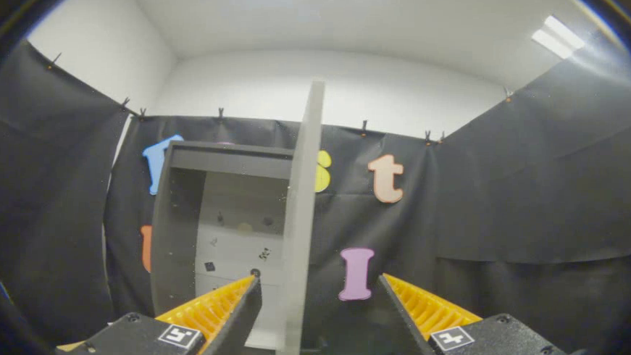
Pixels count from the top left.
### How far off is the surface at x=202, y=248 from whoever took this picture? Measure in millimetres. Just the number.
752

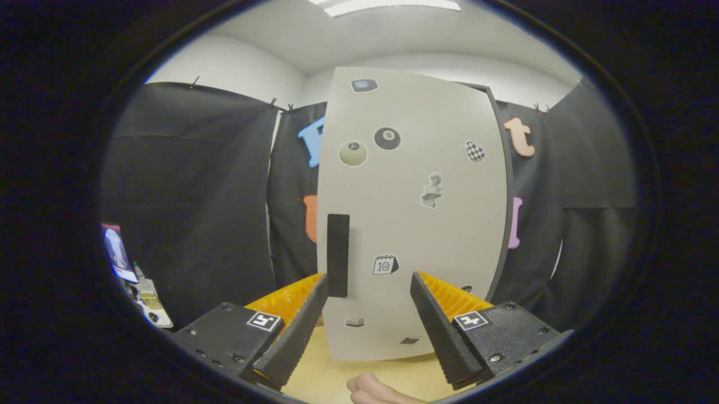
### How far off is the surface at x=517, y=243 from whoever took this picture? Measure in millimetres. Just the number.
662

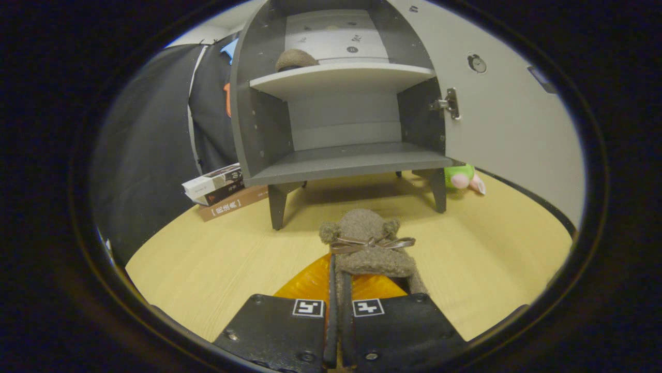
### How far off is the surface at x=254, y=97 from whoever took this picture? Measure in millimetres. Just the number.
229

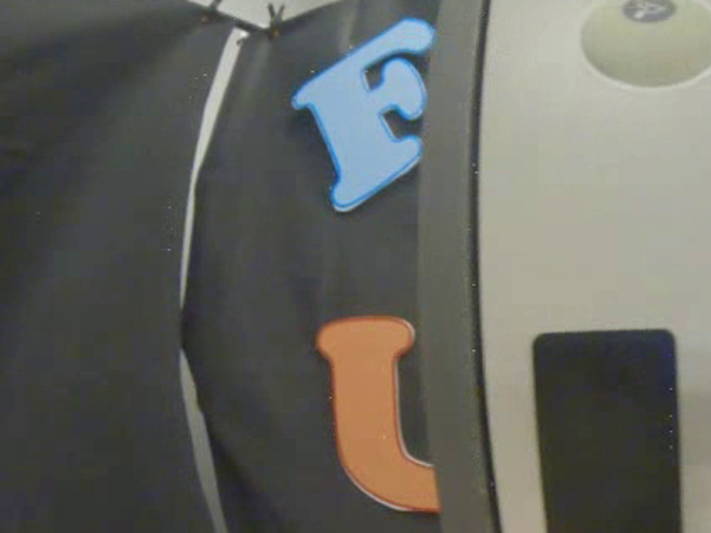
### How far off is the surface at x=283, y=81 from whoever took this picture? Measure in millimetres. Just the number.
1063

